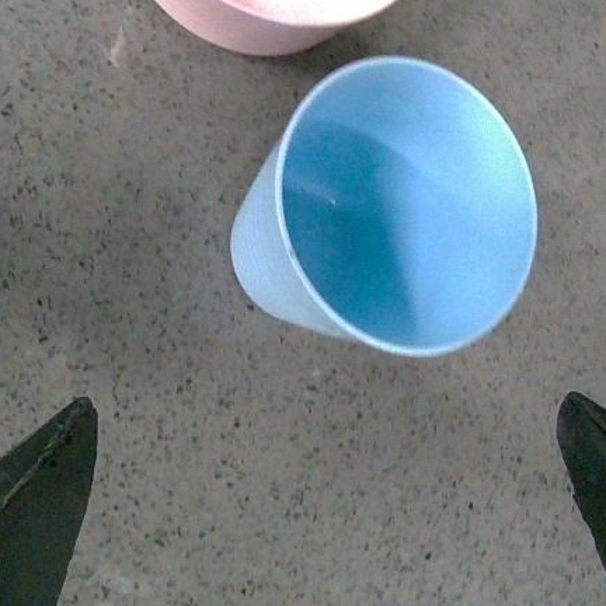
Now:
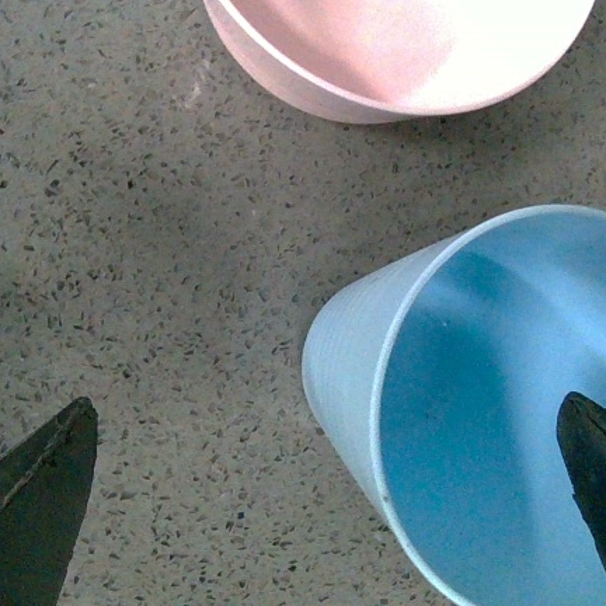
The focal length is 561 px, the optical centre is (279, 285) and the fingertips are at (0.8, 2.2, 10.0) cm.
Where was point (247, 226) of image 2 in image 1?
[177, 140]
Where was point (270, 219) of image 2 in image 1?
[195, 134]
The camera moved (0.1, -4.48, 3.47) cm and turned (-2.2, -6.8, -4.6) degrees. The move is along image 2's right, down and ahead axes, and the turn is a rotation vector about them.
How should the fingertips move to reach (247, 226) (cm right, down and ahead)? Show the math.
In image 1: (177, 140)
Lens distortion: small
Corrected for the turn = (177, 140) rotated by (2.2, 6.8, 4.6) degrees = (257, 114)
Disparity in y = 114 - 226 = -112 px
Pixels from centre = 114 - 285 = -171 px
Depth = (focal length * move down - pixels from centre * move ahead) / disparity = (561 * (-4.48) - (-171) * 3.47) / (-112) = (-2513.28 - (-593.37)) / (-112) = -1919.91 / (-112) = 17.1 cm
Right of the camera = (x - centre x) * depth / focal length = (247 - 279) * 17.1 / 561 = -1.0 cm
Down from the camera = (y - centre y) * depth / focal length = (226 - 285) * 17.1 / 561 = -1.8 cm
From the fingertips = (right, down, depth) - fingertips = (-1.0, -1.8, 17.1) - (0.8, 2.2, 10.0) = (-1.8, -4.0, 7.1) cm
Would the fingertips close on that exact spot? no
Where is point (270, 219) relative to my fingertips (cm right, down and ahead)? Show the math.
In image 1: (195, 134)
Lens distortion: small
Corrected for the turn = (195, 134) rotated by (2.2, 6.8, 4.6) degrees = (275, 109)
Disparity in y = 109 - 219 = -110 px
Pixels from centre = 109 - 285 = -176 px
Depth = (focal length * move down - pixels from centre * move ahead) / disparity = (561 * (-4.48) - (-176) * 3.47) / (-110) = (-2513.28 - (-610.72)) / (-110) = -1902.56 / (-110) = 17.3 cm
Right of the camera = (x - centre x) * depth / focal length = (270 - 279) * 17.3 / 561 = -0.3 cm
Down from the camera = (y - centre y) * depth / focal length = (219 - 285) * 17.3 / 561 = -2.0 cm
From the fingertips = (right, down, depth) - fingertips = (-0.3, -2.0, 17.3) - (0.8, 2.2, 10.0) = (-1.1, -4.2, 7.3) cm
Would the fingertips close on that exact spot? no
